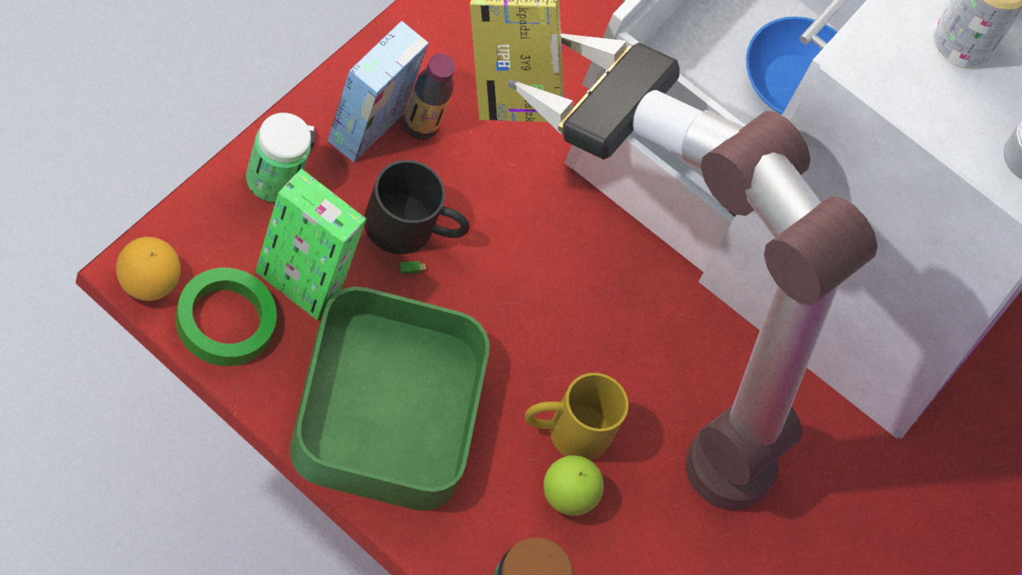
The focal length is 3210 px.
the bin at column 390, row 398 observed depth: 11.4 ft
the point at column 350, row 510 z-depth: 11.2 ft
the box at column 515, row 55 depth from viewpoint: 10.9 ft
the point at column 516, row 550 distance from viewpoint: 10.9 ft
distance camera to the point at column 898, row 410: 11.6 ft
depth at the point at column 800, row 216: 10.3 ft
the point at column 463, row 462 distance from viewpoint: 11.2 ft
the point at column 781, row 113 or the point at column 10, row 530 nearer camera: the point at column 781, row 113
